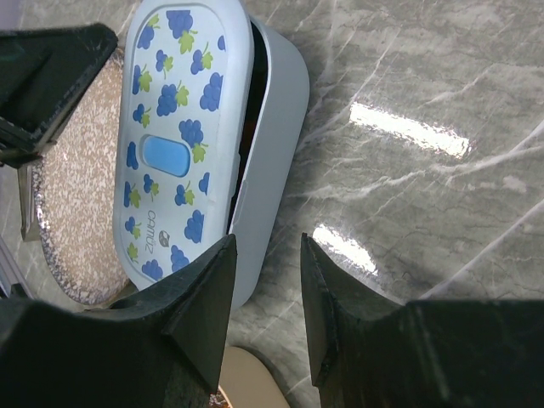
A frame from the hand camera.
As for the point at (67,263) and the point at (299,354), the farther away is the point at (67,263).
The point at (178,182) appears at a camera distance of 7.5 in.
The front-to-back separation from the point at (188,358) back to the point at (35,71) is 4.5 in.
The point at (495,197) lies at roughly 5.6 in from the camera.
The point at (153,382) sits 2.4 in from the camera.
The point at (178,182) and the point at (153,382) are 5.6 in apart.
